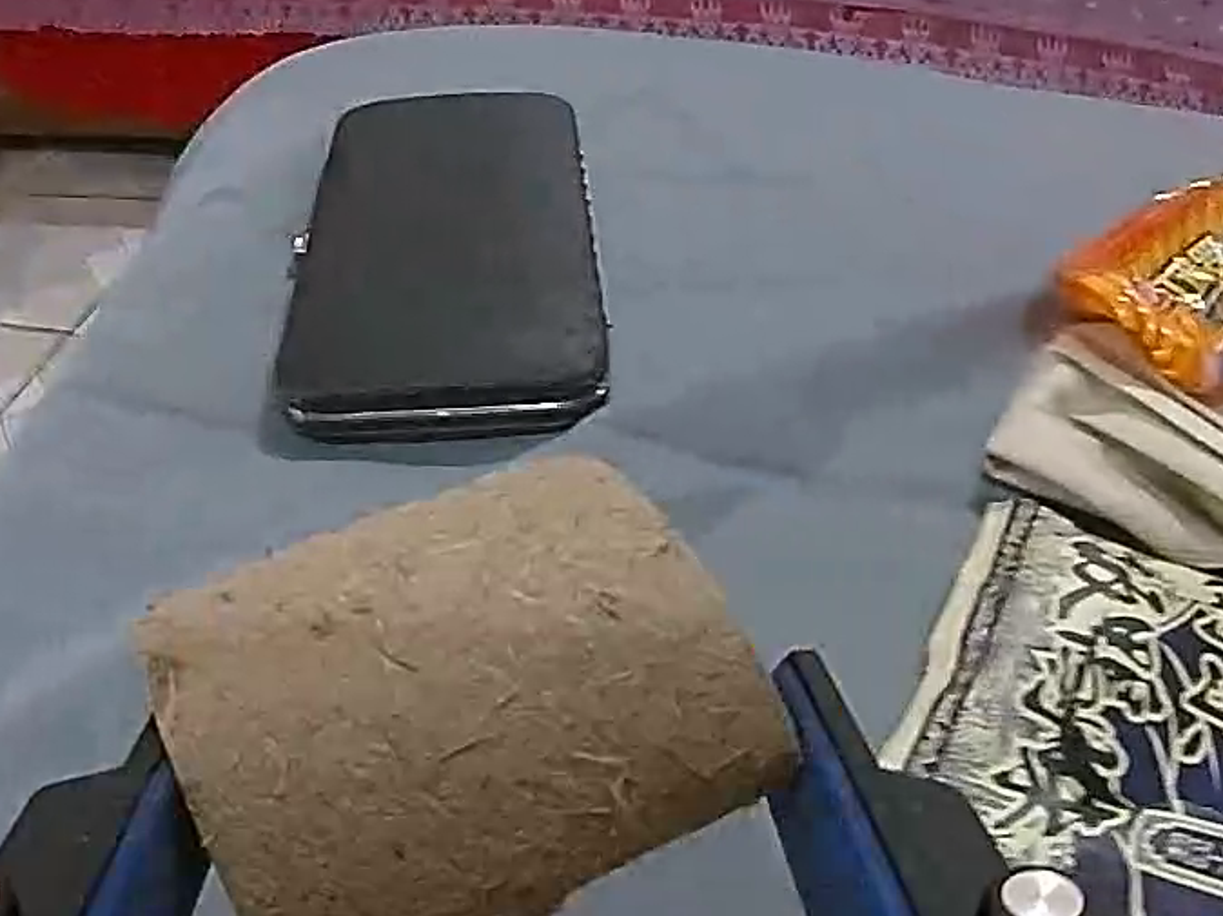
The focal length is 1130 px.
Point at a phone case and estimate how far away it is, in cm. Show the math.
Position in the image: (449, 294)
Edge pixels: (294, 272), (596, 260)
Span in the image = sqrt((596 - 294)^2 + (272 - 260)^2) = 302 px
Actual span ≈ 8.1 cm
Distance = focal length * actual span / span in the image = 1130 * 8.1 / 302 = 30.3 cm
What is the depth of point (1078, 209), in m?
0.324
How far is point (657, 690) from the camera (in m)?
0.100
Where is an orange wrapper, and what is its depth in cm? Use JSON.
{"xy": [1194, 269], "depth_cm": 29.0}
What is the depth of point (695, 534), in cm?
23.3
